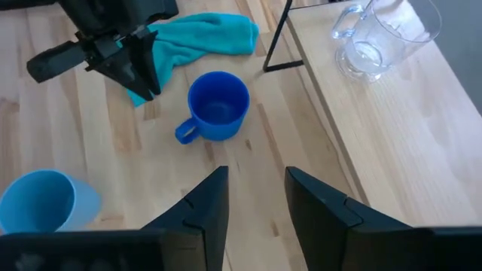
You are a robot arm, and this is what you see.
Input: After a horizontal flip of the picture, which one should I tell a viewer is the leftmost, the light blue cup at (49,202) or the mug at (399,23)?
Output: the mug
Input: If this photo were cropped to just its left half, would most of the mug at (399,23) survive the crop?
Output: no
